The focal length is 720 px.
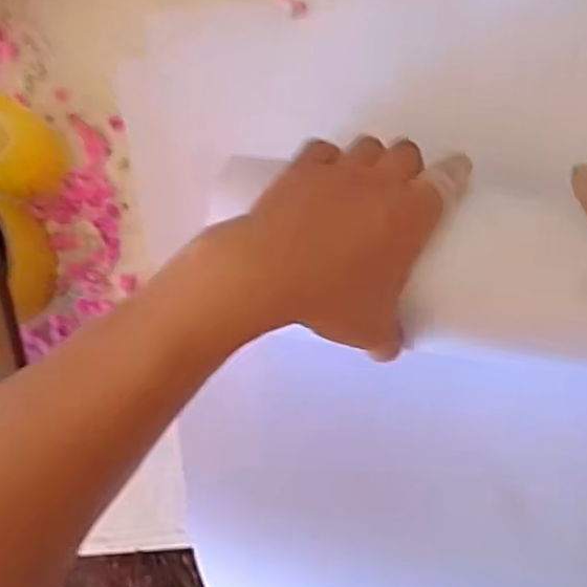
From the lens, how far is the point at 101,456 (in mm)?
299

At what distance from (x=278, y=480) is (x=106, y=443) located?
0.680ft

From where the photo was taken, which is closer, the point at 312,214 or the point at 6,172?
the point at 312,214

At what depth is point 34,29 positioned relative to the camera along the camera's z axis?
56.3cm

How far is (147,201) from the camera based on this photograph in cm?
52.6

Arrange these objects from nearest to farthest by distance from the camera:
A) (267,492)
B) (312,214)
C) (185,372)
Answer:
(185,372) < (312,214) < (267,492)

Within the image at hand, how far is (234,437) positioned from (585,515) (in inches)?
9.34

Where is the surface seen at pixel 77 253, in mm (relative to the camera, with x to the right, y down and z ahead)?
(-149, -25, 533)

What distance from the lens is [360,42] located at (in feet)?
1.647

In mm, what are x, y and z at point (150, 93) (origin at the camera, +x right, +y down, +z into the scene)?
(-96, -135, 534)

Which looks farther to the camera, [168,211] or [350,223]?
[168,211]

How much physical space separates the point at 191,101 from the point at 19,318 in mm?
185

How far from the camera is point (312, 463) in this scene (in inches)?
19.08

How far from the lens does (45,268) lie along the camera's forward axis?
52.4 cm

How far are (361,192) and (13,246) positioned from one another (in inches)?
9.89

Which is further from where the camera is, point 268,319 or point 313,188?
point 313,188

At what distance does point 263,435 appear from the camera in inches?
19.06

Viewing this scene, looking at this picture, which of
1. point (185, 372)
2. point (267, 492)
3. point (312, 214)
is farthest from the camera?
point (267, 492)

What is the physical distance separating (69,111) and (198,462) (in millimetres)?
268

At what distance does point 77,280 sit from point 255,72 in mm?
188

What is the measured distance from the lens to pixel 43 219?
1.771 feet

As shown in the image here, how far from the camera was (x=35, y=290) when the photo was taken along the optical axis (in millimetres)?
509

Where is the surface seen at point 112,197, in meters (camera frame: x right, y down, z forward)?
(-0.124, -0.064, 0.535)
